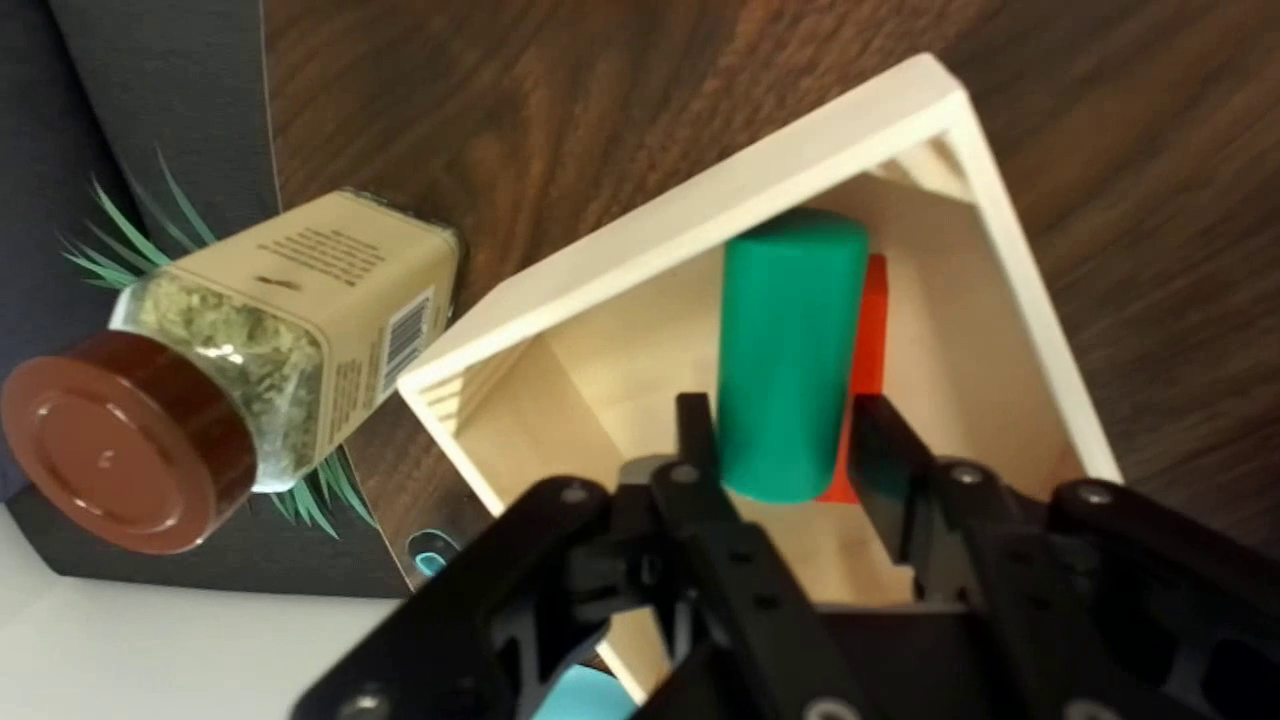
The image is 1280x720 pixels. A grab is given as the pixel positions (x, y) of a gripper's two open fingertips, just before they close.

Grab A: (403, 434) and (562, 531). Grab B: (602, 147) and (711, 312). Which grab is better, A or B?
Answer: B

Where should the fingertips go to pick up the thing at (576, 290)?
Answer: [[639, 170], [699, 278]]

